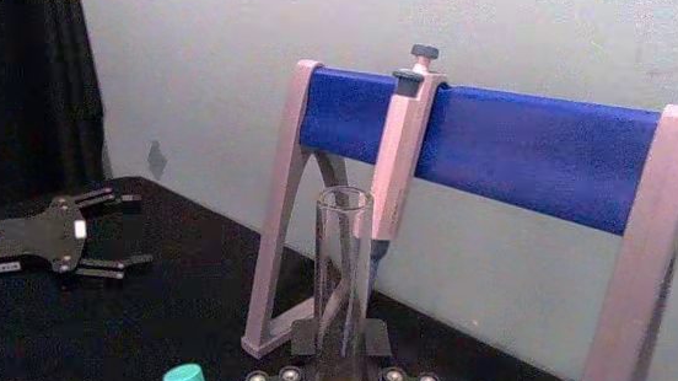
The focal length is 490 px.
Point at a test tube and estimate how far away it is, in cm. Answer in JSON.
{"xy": [353, 241], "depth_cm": 12.5}
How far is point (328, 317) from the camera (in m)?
0.14
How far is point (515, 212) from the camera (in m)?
0.44
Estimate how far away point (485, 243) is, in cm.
46.4
